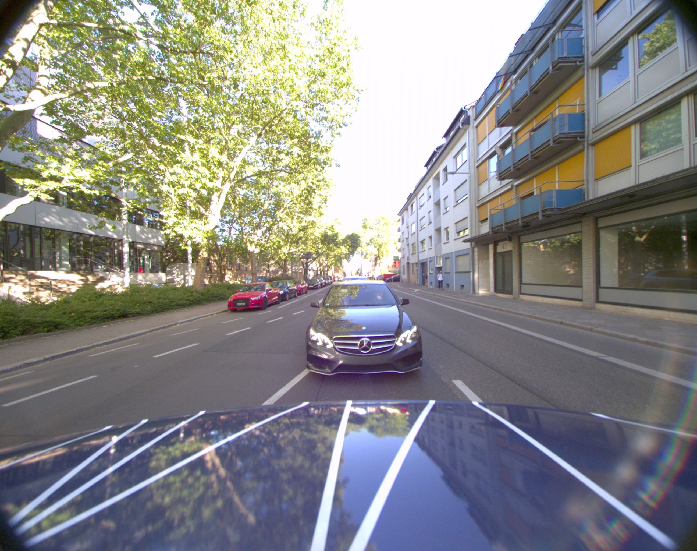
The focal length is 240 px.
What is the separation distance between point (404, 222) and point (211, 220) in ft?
105

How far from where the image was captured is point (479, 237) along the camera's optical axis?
14.8 meters

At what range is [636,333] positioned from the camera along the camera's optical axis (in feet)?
20.4

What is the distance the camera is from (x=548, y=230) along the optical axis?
10935 millimetres

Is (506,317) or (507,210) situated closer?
(506,317)

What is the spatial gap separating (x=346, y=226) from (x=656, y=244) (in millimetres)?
44038

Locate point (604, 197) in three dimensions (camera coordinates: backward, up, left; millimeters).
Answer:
(-8521, 2800, -8855)

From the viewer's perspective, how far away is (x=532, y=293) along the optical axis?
11966 millimetres

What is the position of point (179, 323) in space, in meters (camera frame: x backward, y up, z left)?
(-9.68, -1.79, 6.74)

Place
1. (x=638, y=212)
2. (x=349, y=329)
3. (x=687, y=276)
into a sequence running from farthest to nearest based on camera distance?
(x=687, y=276) → (x=638, y=212) → (x=349, y=329)

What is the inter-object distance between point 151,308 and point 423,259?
2684 centimetres

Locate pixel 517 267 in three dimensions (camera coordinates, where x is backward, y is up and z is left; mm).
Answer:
(-12904, 560, -8840)

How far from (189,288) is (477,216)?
63.4 feet

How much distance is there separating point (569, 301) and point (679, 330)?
3602 millimetres

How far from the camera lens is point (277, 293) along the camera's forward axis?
14922 millimetres

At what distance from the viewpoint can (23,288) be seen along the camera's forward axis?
11.7 m

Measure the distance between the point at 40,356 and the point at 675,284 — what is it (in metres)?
25.3

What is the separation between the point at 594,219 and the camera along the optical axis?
8776 millimetres

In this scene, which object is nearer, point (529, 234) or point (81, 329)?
point (81, 329)

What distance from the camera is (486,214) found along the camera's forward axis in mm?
15999

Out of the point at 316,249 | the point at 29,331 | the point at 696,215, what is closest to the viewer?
the point at 696,215

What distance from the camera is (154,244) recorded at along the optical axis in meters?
26.5

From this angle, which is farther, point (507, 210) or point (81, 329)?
point (507, 210)
